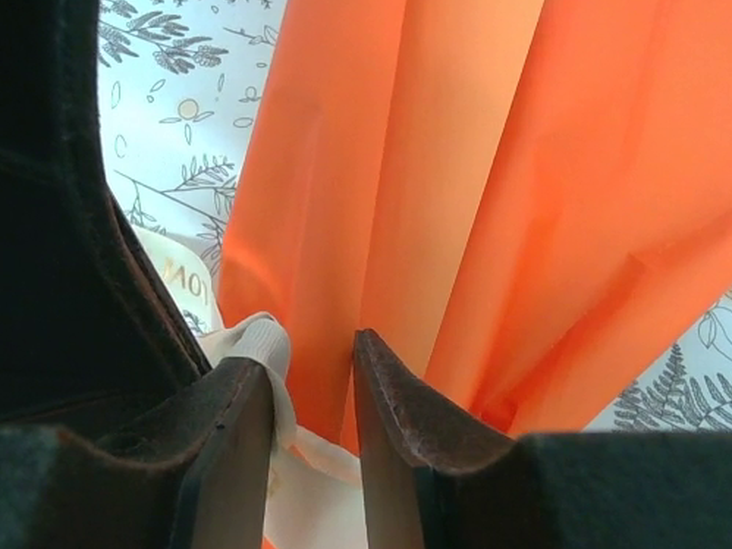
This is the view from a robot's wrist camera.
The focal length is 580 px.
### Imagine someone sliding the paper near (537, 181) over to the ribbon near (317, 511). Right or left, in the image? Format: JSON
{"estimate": "left"}

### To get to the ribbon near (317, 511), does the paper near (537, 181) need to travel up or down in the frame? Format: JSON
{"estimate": "down"}

